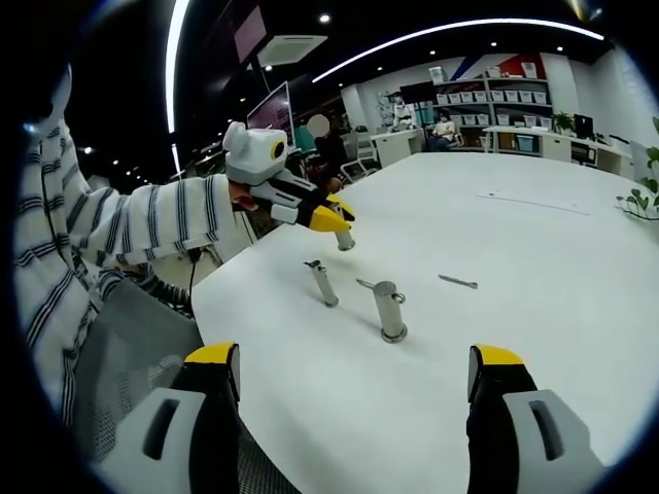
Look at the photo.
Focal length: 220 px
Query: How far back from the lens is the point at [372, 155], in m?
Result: 3.429
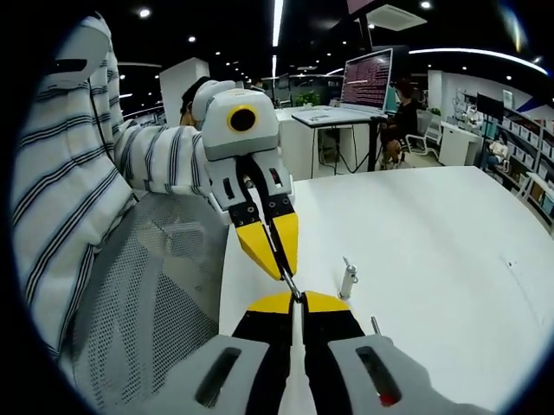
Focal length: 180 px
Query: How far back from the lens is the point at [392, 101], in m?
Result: 1.296
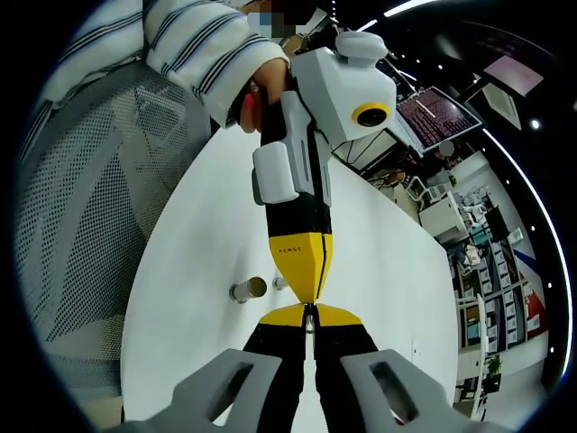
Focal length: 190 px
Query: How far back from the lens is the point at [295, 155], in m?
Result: 0.094
